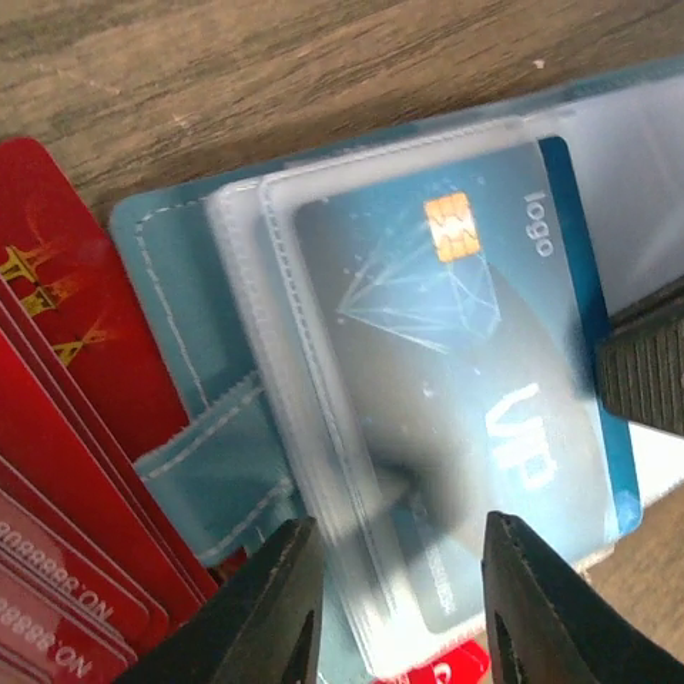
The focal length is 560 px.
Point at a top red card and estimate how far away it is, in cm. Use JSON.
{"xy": [44, 242], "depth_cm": 8.8}
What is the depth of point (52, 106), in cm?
9.0
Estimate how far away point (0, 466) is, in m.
0.082
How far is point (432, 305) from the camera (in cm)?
9.7
